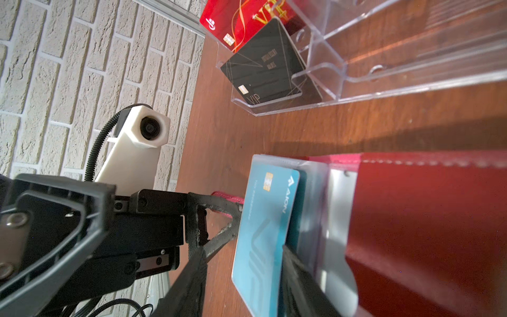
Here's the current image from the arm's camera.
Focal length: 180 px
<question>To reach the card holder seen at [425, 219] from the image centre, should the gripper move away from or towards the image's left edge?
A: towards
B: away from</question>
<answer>B</answer>
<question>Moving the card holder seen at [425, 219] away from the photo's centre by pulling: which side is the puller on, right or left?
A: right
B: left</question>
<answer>A</answer>
